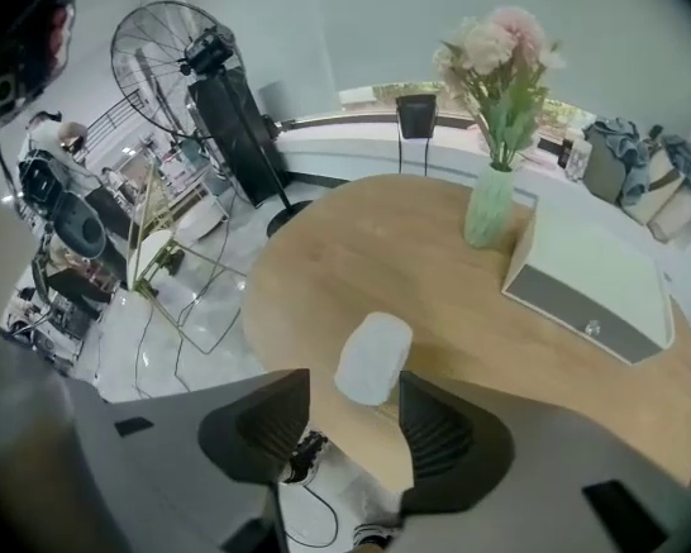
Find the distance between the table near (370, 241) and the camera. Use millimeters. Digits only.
329

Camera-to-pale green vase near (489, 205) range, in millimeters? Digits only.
198

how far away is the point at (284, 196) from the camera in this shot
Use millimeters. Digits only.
1109

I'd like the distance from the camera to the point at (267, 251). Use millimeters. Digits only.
387

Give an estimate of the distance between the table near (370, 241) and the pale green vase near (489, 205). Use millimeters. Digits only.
192

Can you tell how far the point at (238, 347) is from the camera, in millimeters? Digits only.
811

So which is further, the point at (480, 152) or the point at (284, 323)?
point at (480, 152)

